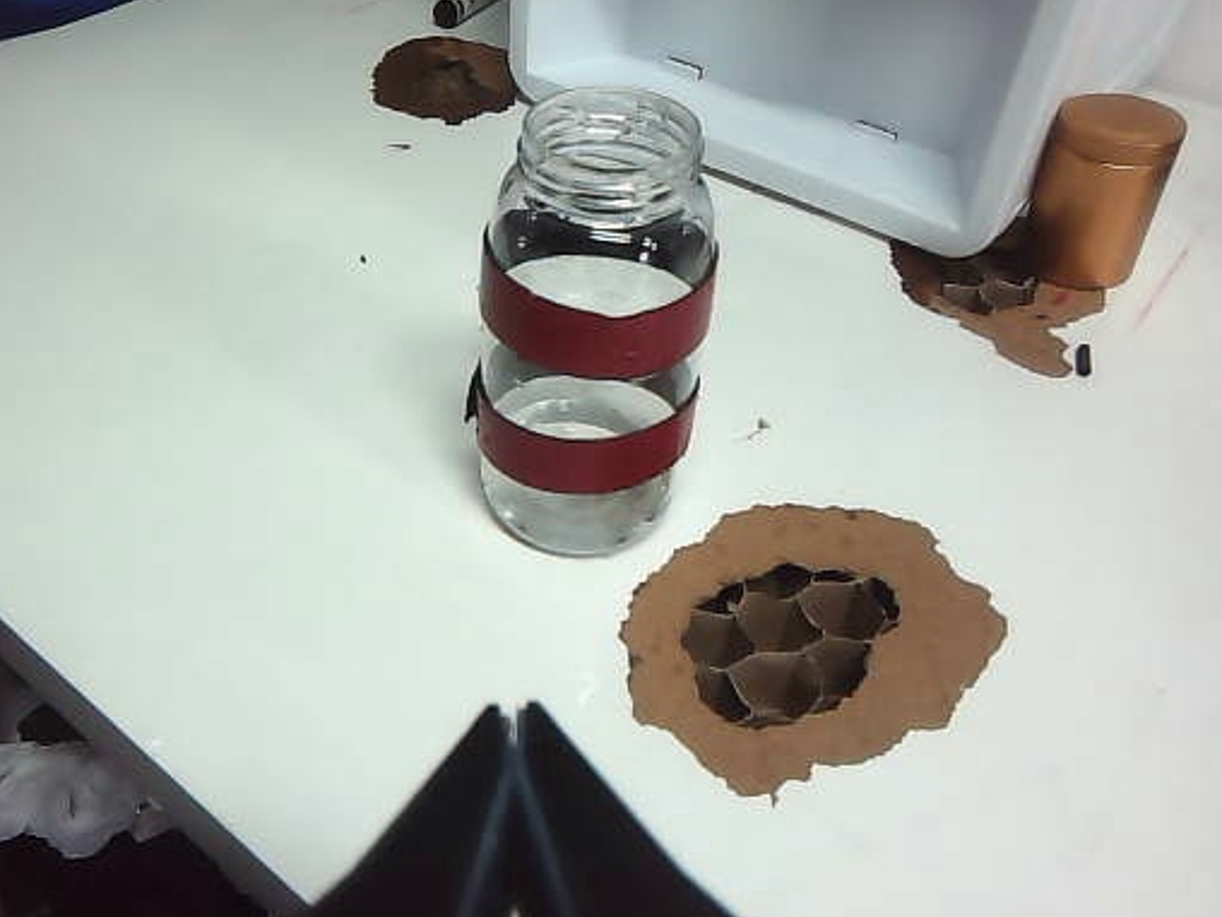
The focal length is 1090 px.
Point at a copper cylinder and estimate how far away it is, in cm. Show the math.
Pixel: (1100, 186)
Opposite edges: (1037, 166), (1154, 213)
Size in the image = sqrt((1154 - 1037)**2 + (213 - 166)**2) = 126 px
True size ~ 4.8 cm
Distance from the camera = focal length * true size / size in the image = 1090 * 4.8 / 126 = 41.5 cm
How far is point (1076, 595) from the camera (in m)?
0.34
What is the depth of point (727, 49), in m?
0.53
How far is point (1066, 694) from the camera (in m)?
0.31
